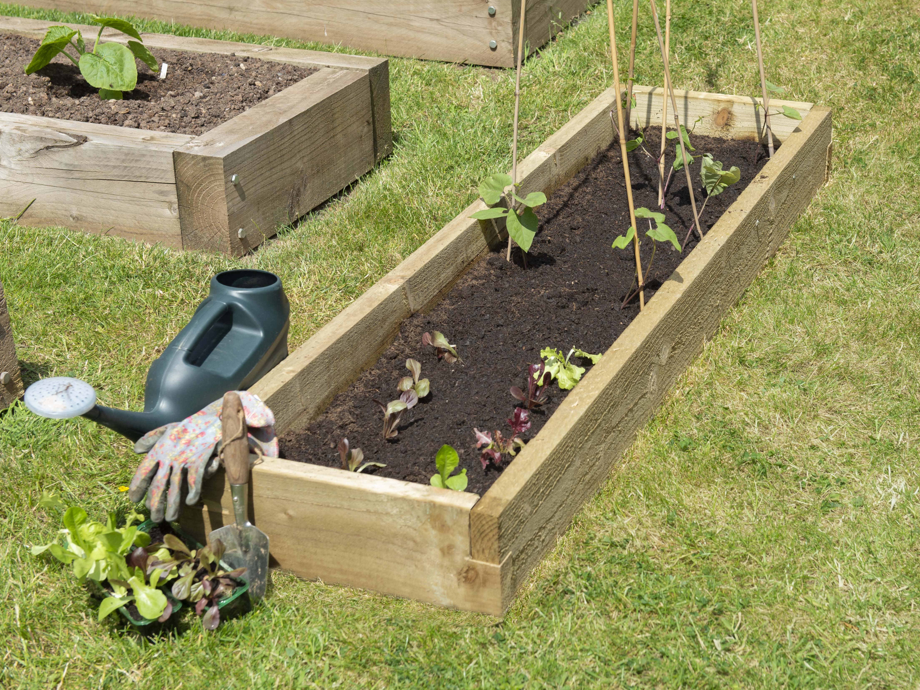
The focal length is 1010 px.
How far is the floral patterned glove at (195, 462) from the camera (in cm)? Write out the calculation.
Edges: (129, 497), (270, 409)
Real span ≈ 36.3 cm
Span in pixels = √((270 − 129)² + (497 − 409)²) = 166 px
Depth = focal length × real span / span in pixels = 1010 × 36.3 / 166 = 220.9 cm
